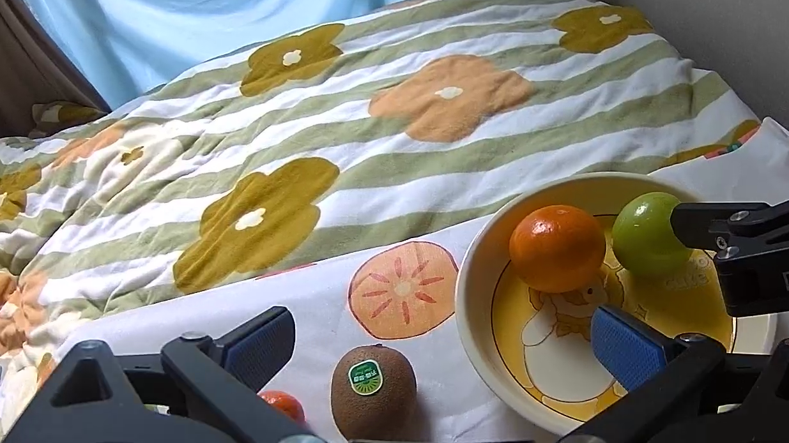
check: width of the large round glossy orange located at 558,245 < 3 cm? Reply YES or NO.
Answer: NO.
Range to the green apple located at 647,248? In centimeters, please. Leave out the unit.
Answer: 27.9
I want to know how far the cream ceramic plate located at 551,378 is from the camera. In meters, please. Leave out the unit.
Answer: 0.259
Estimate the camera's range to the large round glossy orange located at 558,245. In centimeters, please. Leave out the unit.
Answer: 27.5
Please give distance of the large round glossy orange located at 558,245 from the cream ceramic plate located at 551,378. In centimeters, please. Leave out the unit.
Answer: 7.9
